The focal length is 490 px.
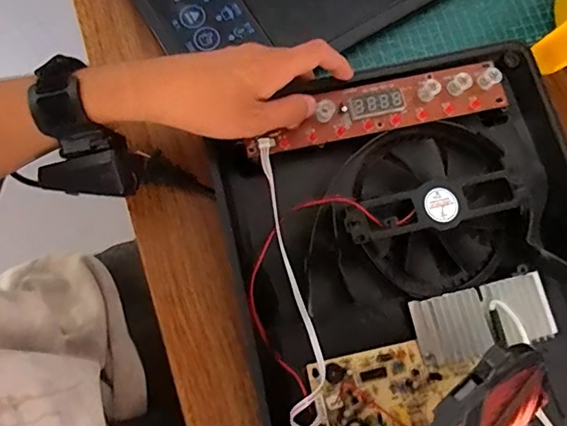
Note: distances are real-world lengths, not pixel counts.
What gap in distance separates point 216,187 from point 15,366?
0.560ft

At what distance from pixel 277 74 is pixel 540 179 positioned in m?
0.232

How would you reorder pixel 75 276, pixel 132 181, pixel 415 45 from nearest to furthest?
pixel 132 181, pixel 415 45, pixel 75 276

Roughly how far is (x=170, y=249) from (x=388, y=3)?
288 mm

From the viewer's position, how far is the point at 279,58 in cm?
33.2

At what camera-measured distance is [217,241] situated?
0.399 m

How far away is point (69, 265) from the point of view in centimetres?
52.8

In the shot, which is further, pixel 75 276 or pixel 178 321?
pixel 75 276

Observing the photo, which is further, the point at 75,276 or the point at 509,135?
the point at 75,276

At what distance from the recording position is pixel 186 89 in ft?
1.002

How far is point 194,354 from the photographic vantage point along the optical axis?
393 mm

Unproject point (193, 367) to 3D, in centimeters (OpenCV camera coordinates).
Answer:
(-7.0, 11.2, 39.2)

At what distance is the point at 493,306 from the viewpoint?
378 millimetres

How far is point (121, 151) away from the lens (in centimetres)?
32.7

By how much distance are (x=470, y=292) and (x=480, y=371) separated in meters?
0.134

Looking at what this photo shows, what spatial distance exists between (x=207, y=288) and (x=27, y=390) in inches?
5.52

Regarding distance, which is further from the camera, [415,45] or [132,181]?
[415,45]

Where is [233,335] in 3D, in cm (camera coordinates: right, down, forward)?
(-4.0, 9.0, 39.5)

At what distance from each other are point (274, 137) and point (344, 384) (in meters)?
0.184

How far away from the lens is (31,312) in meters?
0.352

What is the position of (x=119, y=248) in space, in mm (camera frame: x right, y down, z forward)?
(-198, 38, 595)

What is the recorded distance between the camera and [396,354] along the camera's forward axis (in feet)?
1.269

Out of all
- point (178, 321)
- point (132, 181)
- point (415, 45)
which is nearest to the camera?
point (132, 181)
